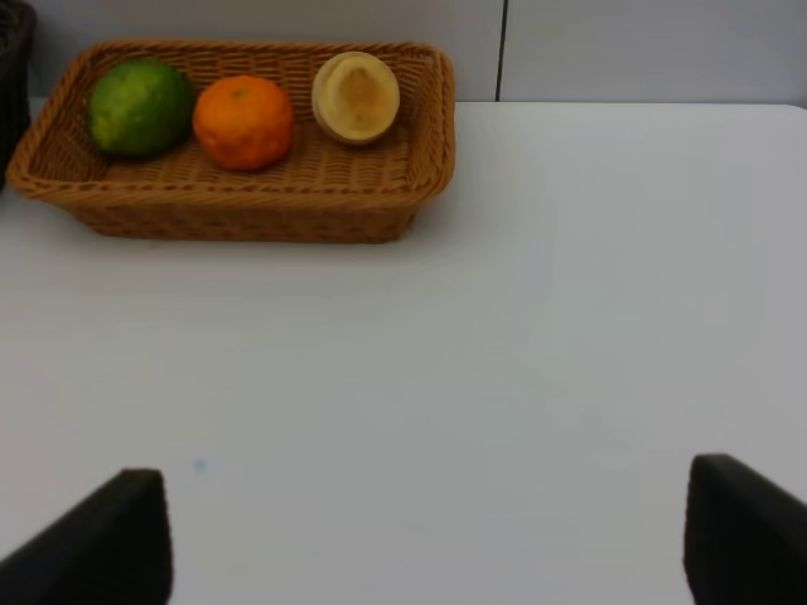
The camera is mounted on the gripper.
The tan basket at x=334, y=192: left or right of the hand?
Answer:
left
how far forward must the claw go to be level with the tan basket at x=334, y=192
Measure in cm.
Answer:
43.5 cm
